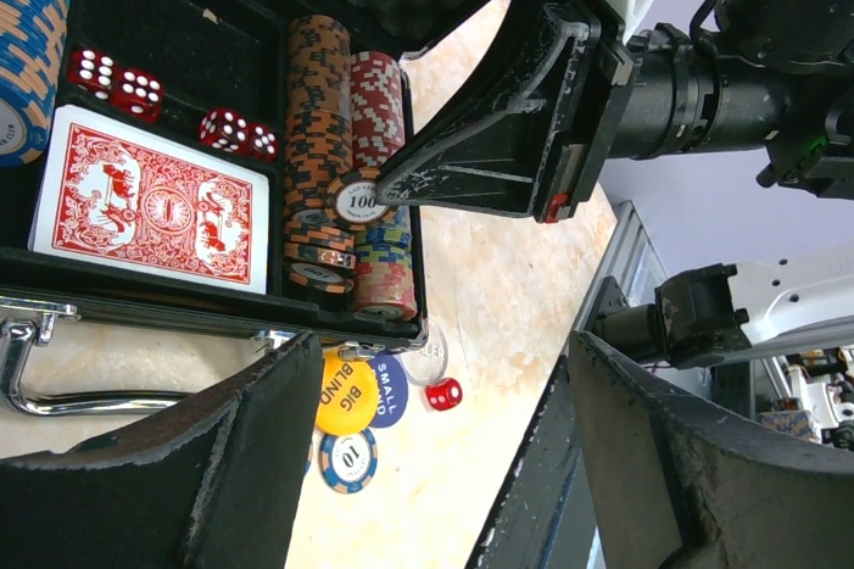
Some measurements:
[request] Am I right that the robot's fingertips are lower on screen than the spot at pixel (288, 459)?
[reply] No.
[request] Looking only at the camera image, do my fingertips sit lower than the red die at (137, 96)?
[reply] Yes.
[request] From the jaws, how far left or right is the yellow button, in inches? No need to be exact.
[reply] 2in left.
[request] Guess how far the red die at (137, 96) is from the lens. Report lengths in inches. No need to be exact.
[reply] 9in.
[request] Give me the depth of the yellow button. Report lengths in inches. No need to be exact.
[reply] 12in.
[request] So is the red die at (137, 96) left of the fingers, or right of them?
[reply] Left.
